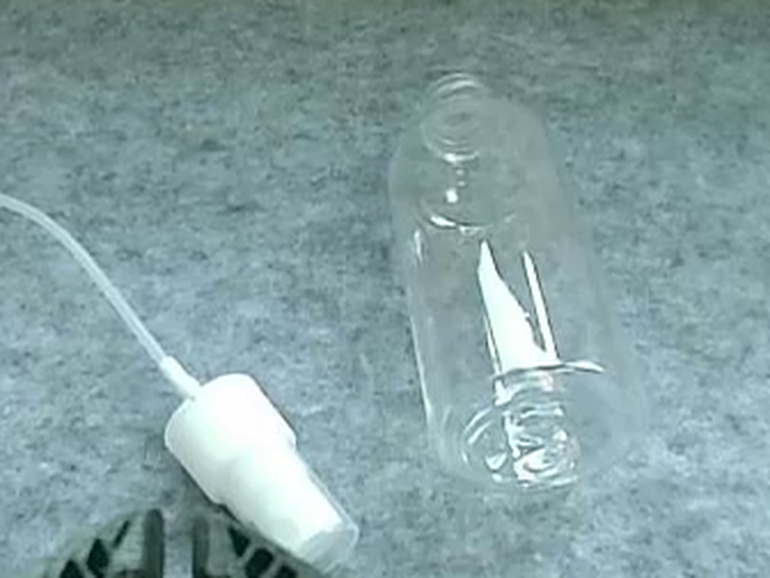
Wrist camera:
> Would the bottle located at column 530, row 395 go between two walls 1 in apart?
no
